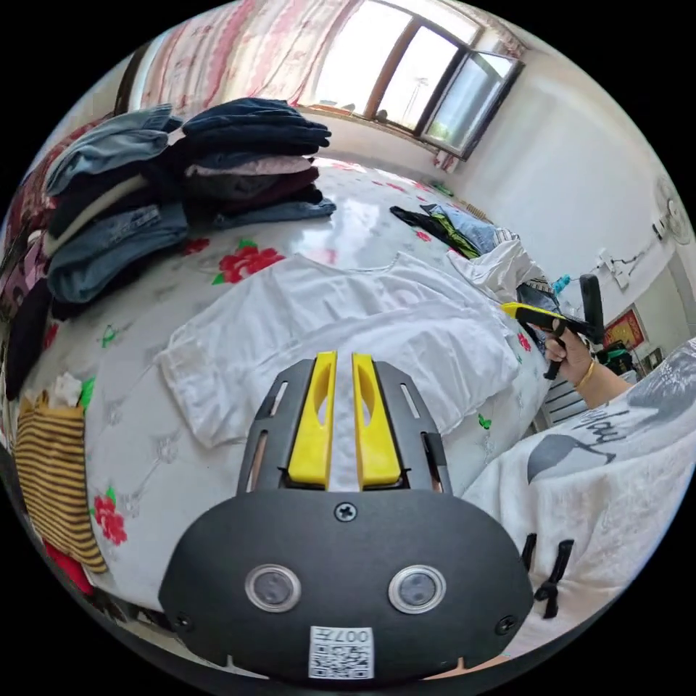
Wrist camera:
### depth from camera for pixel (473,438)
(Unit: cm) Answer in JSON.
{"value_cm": 34.7}

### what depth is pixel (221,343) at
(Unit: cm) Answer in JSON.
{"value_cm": 31.3}

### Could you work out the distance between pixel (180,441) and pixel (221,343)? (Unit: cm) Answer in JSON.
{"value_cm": 17.6}

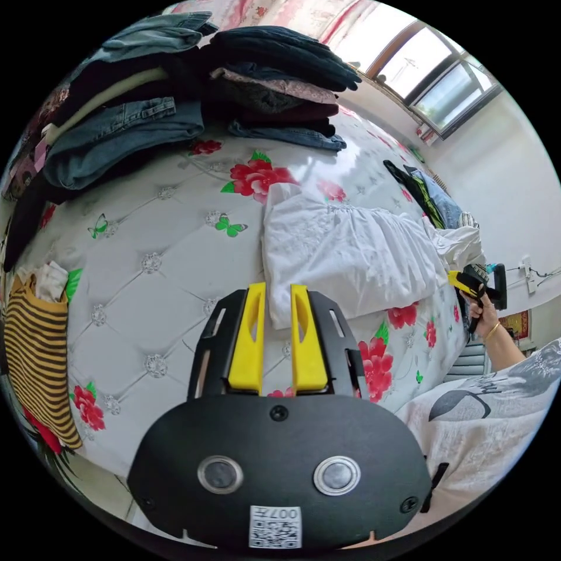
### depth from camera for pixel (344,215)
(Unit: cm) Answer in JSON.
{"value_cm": 30.9}

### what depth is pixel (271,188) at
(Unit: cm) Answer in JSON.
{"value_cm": 29.7}

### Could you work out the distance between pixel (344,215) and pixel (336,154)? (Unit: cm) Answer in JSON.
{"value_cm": 38.0}

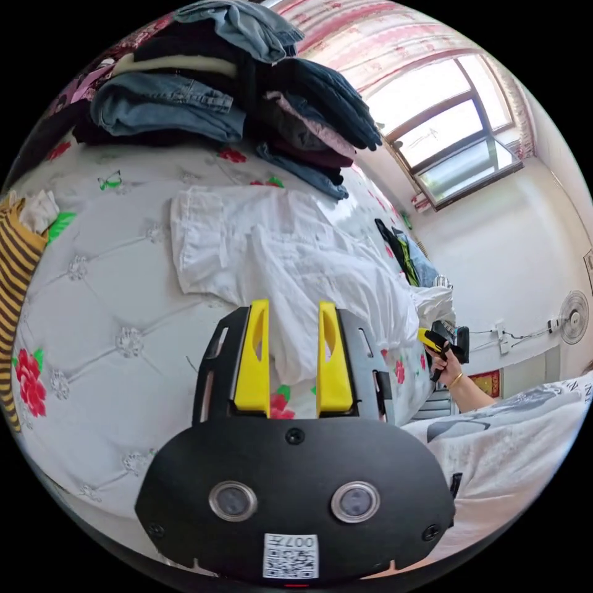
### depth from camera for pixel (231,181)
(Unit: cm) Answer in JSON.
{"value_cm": 32.1}

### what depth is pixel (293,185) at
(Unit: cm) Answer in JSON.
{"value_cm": 46.9}

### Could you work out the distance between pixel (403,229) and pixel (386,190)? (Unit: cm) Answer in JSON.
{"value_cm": 65.7}

